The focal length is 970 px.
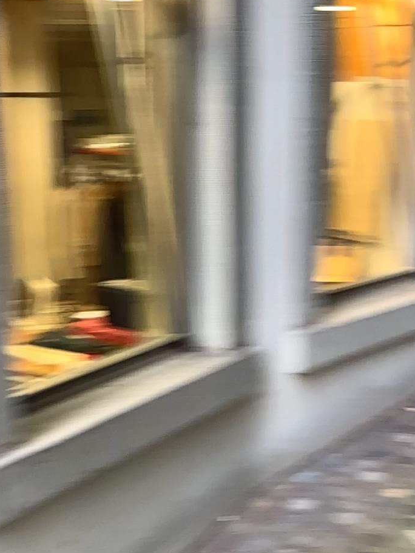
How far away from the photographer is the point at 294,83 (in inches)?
127

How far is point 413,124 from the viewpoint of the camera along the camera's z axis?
390cm

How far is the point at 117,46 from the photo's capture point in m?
2.83

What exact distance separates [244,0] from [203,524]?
61.5 inches

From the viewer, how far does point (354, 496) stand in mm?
3019

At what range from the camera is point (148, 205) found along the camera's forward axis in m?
2.82

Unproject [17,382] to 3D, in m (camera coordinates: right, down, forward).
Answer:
(-0.49, 0.27, 2.47)

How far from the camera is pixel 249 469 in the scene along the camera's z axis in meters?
3.17

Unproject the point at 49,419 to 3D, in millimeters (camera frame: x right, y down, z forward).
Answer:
(-382, 346, 2318)

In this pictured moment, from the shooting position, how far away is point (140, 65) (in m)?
2.77

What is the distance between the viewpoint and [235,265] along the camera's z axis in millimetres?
3057

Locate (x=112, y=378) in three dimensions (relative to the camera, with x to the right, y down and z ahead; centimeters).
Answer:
(-26, 28, 264)

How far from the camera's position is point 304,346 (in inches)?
133
